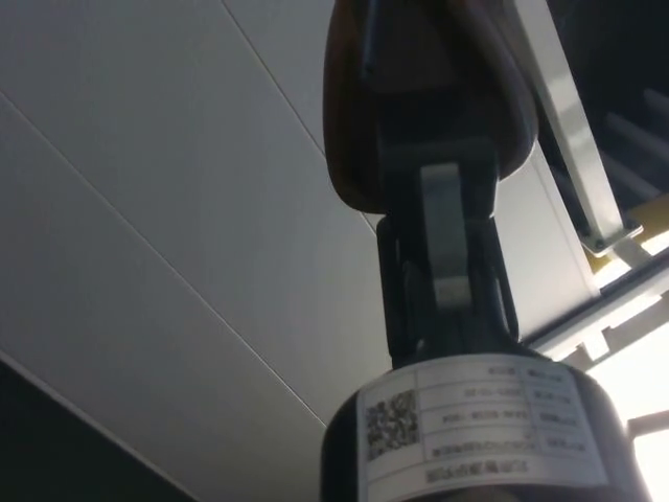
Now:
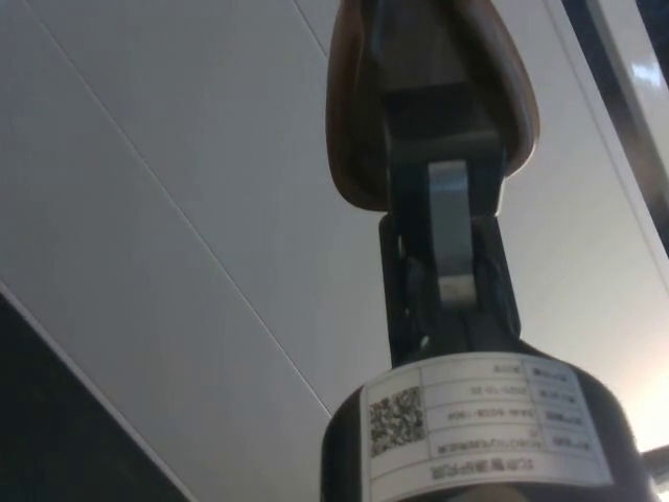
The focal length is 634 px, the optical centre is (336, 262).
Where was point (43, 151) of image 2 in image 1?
out of view
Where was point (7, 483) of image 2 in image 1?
out of view
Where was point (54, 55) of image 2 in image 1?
out of view
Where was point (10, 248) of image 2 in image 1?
out of view
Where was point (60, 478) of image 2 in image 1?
out of view
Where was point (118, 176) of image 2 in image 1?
out of view
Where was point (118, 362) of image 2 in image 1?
out of view
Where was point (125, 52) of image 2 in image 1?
out of view
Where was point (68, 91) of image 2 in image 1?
out of view
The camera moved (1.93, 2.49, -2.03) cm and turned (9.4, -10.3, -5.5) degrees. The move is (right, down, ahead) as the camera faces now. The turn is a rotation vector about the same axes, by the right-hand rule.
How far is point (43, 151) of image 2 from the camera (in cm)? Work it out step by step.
Match in image 1: out of view, so can't triangulate
Depth by eye ≈ 122.3 cm
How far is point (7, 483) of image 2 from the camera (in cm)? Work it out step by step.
Match in image 1: out of view, so can't triangulate
Depth by eye ≈ 141.8 cm
